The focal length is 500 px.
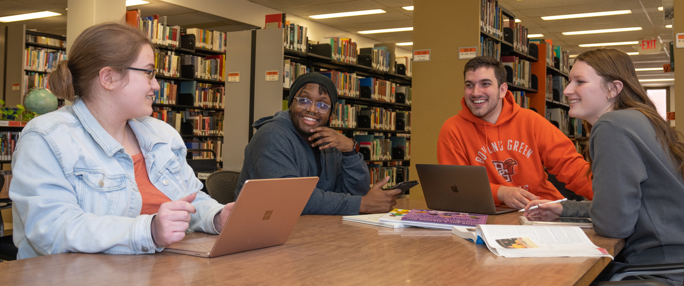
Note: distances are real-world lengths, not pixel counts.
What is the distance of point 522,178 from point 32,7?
827cm

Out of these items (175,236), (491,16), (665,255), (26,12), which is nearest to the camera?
(175,236)

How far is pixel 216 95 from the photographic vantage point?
6500 mm

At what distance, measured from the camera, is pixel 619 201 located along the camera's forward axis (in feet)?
4.74

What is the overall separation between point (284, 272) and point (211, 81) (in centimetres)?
586

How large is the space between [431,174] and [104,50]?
120 centimetres

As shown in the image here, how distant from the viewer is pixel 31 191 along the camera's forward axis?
43.4 inches

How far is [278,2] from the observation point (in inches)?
296

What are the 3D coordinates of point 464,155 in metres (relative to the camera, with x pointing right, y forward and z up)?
(0.64, 2.62, -0.06)

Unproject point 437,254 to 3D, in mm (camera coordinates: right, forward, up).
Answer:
(230, 1210, -268)

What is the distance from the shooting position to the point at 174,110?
6.47m

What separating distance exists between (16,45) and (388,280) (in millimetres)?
8247

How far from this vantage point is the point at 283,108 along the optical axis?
5.10 m

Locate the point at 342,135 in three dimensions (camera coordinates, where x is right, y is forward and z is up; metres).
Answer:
(0.00, 2.29, 0.03)

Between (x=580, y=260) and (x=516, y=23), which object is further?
(x=516, y=23)

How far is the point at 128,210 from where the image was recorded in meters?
1.29

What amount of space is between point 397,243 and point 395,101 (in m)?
6.34

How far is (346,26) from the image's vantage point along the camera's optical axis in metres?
9.23

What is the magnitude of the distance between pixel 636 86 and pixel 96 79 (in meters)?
1.71

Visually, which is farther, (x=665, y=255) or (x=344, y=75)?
(x=344, y=75)

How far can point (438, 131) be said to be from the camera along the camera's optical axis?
13.9 ft

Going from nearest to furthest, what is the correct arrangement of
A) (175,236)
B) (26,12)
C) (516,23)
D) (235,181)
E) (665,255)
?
(175,236) < (665,255) < (235,181) < (516,23) < (26,12)

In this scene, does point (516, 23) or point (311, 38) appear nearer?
point (516, 23)
